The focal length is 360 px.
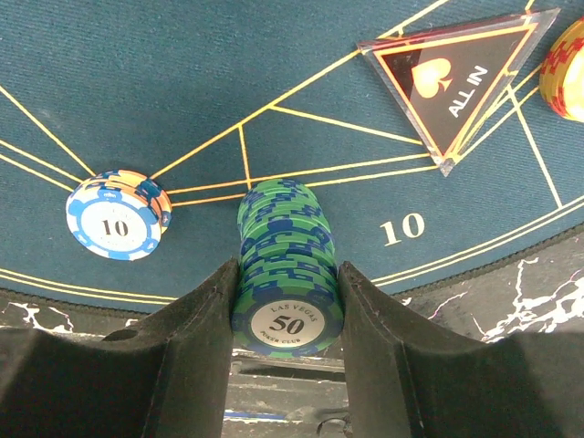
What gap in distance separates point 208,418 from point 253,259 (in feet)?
0.182

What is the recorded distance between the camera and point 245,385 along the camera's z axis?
0.292m

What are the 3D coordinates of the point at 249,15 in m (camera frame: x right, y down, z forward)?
(-0.015, -0.074, 0.127)

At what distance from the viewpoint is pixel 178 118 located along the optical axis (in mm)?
148

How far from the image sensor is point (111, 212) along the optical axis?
0.154 m

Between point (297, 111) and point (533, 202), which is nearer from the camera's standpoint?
point (297, 111)

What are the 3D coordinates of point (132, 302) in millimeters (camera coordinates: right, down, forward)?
(-96, 48, 214)

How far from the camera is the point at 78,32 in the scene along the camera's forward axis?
0.417 ft

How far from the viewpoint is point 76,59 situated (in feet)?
0.434

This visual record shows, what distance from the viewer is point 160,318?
87mm

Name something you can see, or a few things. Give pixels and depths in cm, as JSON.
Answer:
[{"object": "dark-blue mat", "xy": [274, 73], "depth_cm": 13.9}]

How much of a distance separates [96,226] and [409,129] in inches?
5.71

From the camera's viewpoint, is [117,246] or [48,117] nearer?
[48,117]

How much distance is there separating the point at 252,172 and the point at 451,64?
9.2cm

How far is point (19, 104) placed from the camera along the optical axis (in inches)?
5.55

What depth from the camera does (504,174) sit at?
0.173 meters

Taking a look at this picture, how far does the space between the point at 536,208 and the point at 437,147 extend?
77 mm

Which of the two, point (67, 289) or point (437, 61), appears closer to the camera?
point (437, 61)
